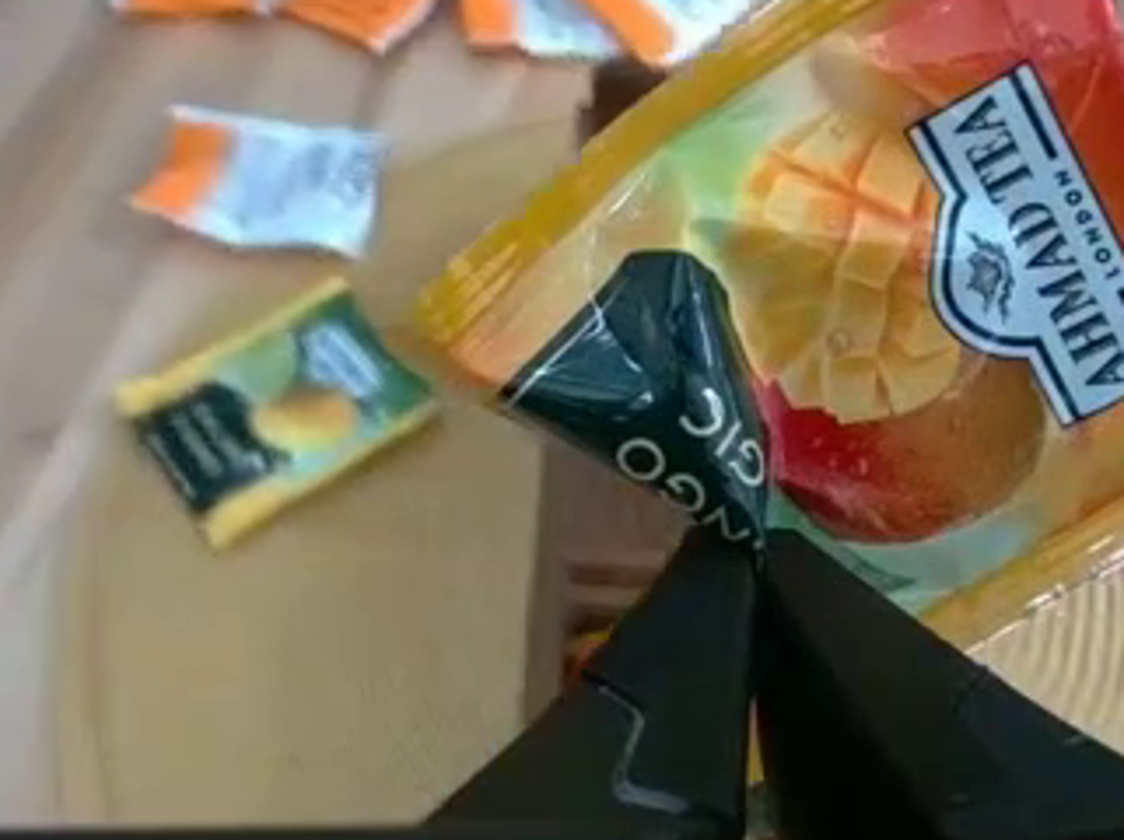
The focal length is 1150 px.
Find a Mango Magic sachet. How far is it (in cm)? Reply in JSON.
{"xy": [863, 295], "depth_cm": 10.8}
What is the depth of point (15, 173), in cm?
39.0
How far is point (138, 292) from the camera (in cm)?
36.2
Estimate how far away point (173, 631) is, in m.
0.297
